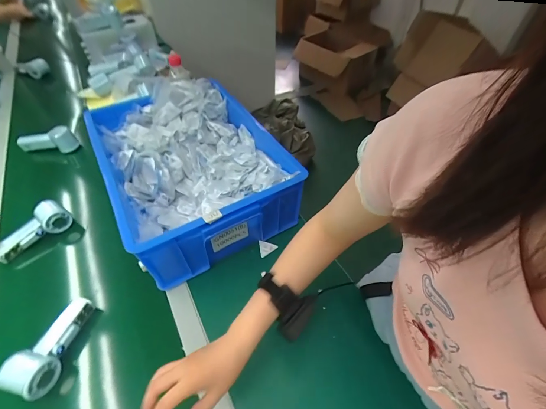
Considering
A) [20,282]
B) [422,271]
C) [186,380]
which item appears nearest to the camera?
[422,271]

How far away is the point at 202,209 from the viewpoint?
567 mm

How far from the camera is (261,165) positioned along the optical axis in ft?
2.025

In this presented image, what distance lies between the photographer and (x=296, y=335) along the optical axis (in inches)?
15.83

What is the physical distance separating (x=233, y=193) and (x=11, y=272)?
50.6 centimetres

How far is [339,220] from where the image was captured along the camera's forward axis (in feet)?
1.185

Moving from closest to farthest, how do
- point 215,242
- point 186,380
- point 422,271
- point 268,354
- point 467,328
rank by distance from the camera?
point 467,328
point 422,271
point 186,380
point 268,354
point 215,242

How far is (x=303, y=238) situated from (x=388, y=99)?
2.552m

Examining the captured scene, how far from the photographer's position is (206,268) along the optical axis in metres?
0.573

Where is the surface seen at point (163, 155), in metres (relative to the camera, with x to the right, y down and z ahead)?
(-0.251, -0.113, 0.637)

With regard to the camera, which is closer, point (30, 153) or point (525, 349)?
point (525, 349)

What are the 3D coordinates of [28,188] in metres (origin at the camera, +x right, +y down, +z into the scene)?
(-0.776, -0.051, 0.882)

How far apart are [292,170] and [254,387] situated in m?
0.382

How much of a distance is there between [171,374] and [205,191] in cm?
36.2

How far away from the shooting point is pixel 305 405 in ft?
1.430

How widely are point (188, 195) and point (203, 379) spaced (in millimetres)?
398

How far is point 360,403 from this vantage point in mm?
431

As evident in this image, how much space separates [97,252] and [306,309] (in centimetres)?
104.7

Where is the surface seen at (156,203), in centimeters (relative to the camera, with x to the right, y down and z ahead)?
(-25.5, -0.1, 61.0)

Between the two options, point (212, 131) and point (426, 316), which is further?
point (212, 131)

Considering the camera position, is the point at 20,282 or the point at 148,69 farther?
the point at 148,69

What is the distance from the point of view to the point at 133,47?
1.006 meters

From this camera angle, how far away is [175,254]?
0.496m
